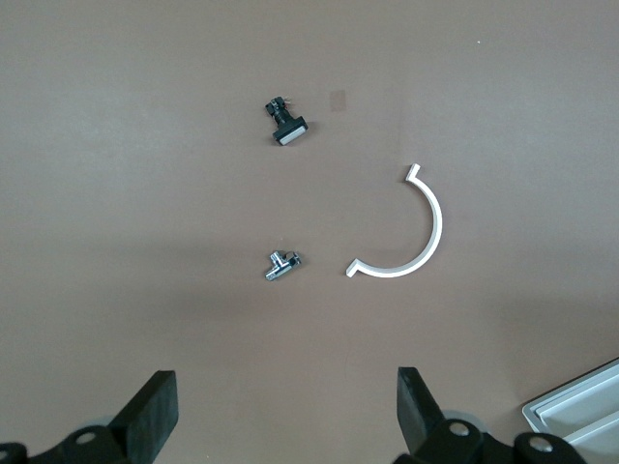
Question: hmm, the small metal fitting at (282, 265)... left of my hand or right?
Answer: Left

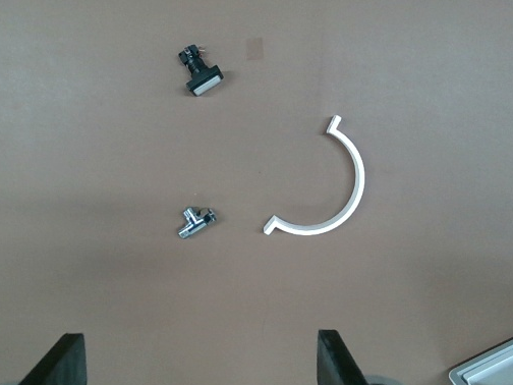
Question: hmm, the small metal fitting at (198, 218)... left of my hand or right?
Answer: Left

